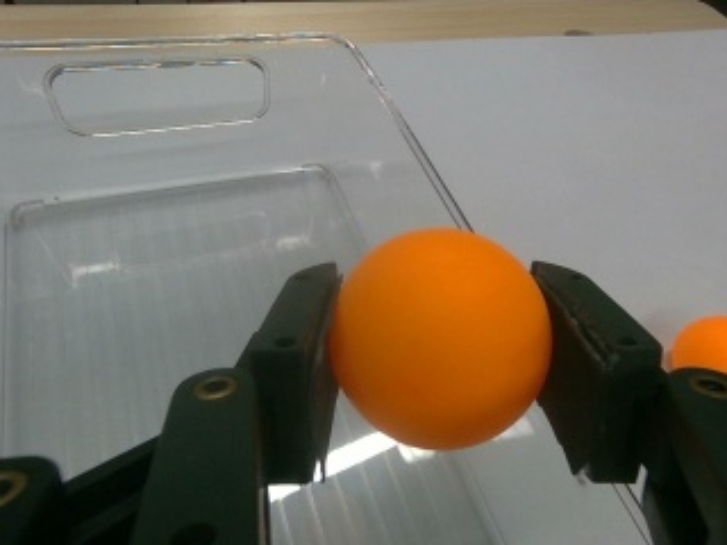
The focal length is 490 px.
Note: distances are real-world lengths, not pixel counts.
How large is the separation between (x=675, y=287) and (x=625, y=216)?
52 mm

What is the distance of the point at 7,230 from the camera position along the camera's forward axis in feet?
0.732

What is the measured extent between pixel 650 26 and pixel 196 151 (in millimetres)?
507

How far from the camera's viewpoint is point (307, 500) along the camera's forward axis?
17.8cm

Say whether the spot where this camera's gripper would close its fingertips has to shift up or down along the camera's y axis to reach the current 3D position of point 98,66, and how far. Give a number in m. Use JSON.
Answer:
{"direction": "up", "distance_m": 0.085}

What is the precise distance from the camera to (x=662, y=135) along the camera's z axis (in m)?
0.353

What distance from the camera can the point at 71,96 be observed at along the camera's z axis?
0.915 ft

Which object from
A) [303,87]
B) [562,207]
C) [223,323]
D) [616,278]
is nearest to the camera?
[223,323]

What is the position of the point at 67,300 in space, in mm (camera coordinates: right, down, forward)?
(-122, 12, 209)

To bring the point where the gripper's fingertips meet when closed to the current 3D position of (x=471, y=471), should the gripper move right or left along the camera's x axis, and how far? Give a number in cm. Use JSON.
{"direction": "right", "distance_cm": 2.8}

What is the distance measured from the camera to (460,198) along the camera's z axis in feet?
0.917

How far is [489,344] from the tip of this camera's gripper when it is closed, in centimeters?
4.5

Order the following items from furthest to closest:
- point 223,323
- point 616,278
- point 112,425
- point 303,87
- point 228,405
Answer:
point 303,87 → point 616,278 → point 223,323 → point 112,425 → point 228,405

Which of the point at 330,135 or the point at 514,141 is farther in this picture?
the point at 514,141

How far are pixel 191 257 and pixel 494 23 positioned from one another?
0.377 meters

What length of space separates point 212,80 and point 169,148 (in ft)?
0.209

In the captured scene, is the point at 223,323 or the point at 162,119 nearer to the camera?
the point at 223,323

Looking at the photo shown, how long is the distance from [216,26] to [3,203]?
0.734ft

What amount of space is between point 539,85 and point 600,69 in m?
0.073

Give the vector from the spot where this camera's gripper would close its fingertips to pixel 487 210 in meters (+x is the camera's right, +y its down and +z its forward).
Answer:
(0.056, -0.043, 0.166)

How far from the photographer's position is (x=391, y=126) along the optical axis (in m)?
0.193

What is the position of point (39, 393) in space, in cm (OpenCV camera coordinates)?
(-11.9, 4.5, 18.6)

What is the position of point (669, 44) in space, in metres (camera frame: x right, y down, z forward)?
(0.284, -0.213, 0.442)

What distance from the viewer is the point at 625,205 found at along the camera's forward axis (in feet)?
0.986

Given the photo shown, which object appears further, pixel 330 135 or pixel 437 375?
pixel 330 135

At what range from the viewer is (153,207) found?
0.242m

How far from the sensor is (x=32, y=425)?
18.0cm
